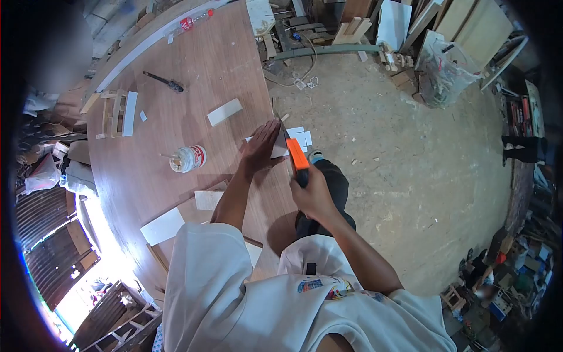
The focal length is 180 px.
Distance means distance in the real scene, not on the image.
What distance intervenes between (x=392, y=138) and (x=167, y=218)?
1.593 m

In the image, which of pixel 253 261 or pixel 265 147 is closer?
pixel 265 147

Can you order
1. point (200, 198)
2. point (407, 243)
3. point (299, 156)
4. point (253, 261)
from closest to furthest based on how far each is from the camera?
1. point (299, 156)
2. point (200, 198)
3. point (253, 261)
4. point (407, 243)

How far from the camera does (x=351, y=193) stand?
4.580ft

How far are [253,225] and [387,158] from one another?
1.200 meters

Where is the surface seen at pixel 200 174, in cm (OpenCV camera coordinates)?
(-32.9, -2.8, 59.8)

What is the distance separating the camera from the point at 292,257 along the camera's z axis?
464 millimetres

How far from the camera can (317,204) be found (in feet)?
1.068

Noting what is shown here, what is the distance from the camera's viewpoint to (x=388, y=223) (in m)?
1.466

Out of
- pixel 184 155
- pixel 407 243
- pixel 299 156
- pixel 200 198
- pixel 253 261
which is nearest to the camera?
pixel 299 156

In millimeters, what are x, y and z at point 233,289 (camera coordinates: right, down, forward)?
(-67, 123, 174)

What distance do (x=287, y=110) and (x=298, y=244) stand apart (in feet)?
3.410

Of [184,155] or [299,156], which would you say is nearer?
[299,156]

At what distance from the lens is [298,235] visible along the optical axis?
519 millimetres

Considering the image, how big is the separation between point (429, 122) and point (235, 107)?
1662mm

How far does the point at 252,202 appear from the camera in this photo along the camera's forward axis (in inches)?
24.36

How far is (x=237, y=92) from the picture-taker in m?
0.529

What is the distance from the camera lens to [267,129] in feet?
1.750

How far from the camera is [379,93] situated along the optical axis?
3.934 ft

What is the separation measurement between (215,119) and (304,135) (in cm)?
29.9

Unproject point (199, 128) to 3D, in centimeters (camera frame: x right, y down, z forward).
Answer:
(-32.8, -19.1, 56.3)

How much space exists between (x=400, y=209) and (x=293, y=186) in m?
1.520

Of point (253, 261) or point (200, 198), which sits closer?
point (200, 198)
